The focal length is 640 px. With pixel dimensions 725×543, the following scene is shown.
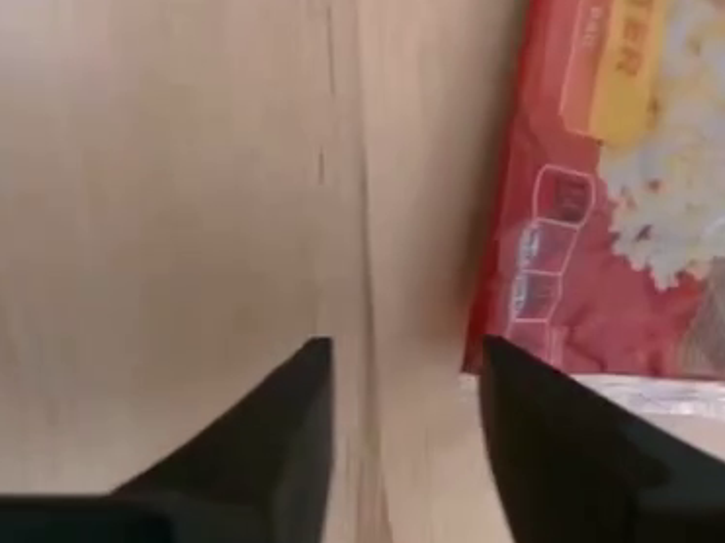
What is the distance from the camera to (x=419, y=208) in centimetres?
12.1

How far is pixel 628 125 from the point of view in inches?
4.99

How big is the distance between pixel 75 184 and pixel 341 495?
7.6 centimetres

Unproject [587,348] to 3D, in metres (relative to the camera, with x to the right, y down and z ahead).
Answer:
(0.047, 0.016, 0.135)

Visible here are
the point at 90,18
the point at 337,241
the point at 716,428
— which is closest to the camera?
the point at 90,18

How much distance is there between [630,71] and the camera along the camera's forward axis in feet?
0.410

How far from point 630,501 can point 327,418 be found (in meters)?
0.041

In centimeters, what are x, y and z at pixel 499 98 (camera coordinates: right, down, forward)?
(2.7, -3.4, 12.4)

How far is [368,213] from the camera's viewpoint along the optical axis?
0.117m

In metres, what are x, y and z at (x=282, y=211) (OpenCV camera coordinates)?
(-0.014, -0.010, 0.110)

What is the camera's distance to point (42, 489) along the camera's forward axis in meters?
0.102

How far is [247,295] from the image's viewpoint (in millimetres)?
110

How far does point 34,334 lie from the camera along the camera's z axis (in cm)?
9.6

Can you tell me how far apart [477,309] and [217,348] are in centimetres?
5.1

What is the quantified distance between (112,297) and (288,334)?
0.101 feet

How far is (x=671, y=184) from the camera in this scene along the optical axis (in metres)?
0.133

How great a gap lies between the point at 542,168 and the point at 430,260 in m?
0.028

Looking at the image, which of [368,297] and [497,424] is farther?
[368,297]

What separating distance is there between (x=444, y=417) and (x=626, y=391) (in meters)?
0.042

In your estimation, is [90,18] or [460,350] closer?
[90,18]

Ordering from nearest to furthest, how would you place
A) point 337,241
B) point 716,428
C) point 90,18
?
point 90,18 < point 337,241 < point 716,428

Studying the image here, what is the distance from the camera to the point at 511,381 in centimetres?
8.9
